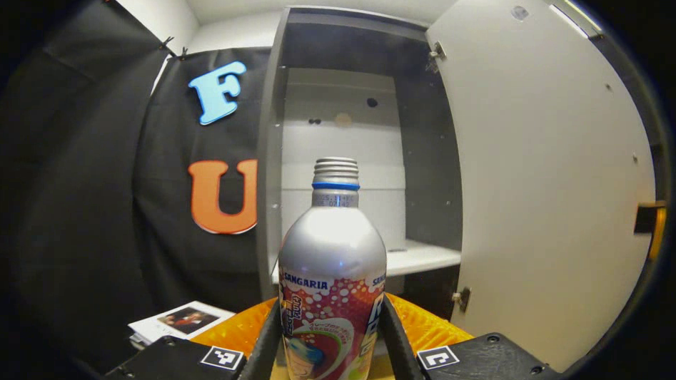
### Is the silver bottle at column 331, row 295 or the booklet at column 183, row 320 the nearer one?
The nearer one is the silver bottle.

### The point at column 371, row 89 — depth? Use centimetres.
Its depth is about 61.8 cm.

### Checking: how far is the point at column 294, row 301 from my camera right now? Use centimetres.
I'd say 9.2 cm.

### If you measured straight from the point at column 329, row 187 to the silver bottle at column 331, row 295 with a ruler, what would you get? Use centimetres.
5.7 cm

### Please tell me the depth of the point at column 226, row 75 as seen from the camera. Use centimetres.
The depth is 76.8 cm.

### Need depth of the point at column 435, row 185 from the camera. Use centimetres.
It's 45.6 cm away.

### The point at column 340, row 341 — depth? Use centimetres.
The camera is 8.8 cm from the point at column 340, row 341.

